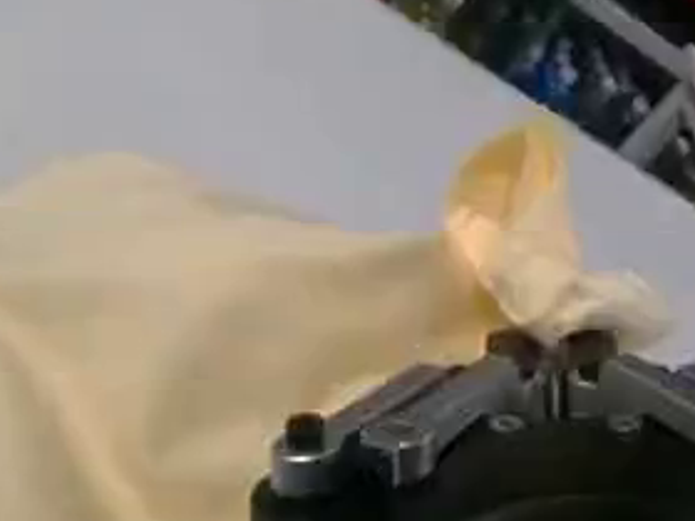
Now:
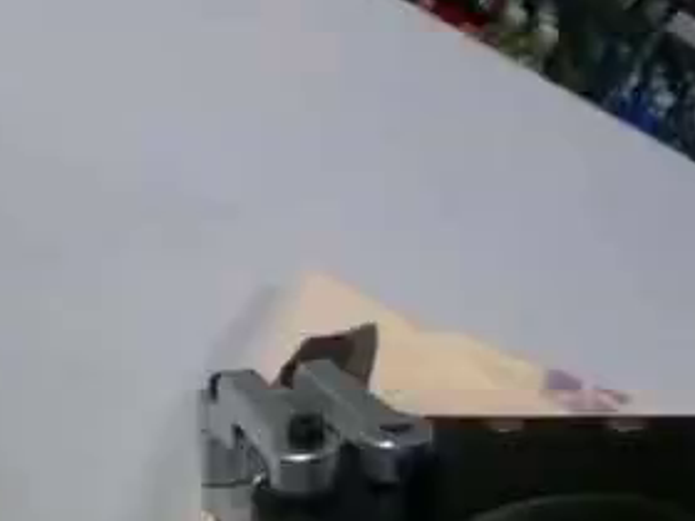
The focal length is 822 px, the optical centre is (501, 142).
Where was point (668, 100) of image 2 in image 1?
[571, 75]
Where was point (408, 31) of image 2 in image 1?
out of view
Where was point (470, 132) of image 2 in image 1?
[323, 71]
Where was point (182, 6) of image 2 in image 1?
out of view
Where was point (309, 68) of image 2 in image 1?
out of view
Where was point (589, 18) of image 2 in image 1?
out of view
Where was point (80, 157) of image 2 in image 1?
out of view
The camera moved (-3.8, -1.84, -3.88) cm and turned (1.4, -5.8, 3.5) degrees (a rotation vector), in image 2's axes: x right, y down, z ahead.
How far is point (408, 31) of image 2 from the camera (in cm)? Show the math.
In image 1: out of view, so can't triangulate
Depth ≈ 59.8 cm
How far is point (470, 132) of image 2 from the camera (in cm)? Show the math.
In image 1: (323, 71)
Lens distortion: small
Corrected for the turn = (323, 71) rotated by (-1.4, 5.8, -3.5) degrees = (405, 100)
Shift in x = 405 - 470 = -65 px
Pixels from centre = 405 - 501 = -96 px
Depth = (focal length · move right - pixels from centre · move ahead) / shift = (822 · (-3.8) - (-96) · (-3.88)) / (-65) = (-3123.6 - 372.48) / (-65) = -3496.08 / (-65) = 53.8 cm
